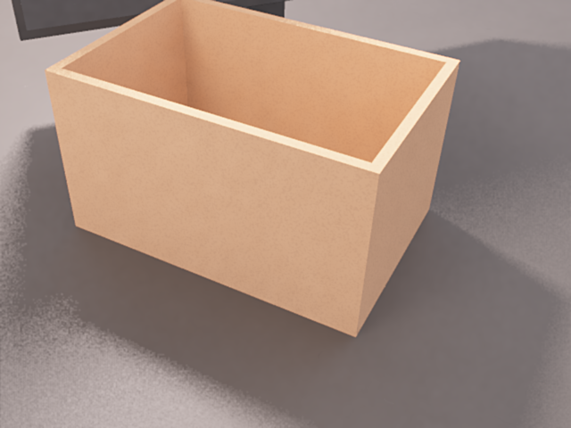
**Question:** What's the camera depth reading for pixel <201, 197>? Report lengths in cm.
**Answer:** 58.6

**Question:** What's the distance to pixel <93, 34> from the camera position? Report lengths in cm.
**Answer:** 103.3

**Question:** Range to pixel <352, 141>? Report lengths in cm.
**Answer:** 71.9

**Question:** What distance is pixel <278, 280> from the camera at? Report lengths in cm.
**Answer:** 59.9

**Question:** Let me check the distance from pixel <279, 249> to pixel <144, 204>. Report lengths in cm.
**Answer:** 13.6

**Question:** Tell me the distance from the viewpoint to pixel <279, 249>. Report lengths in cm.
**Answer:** 57.7

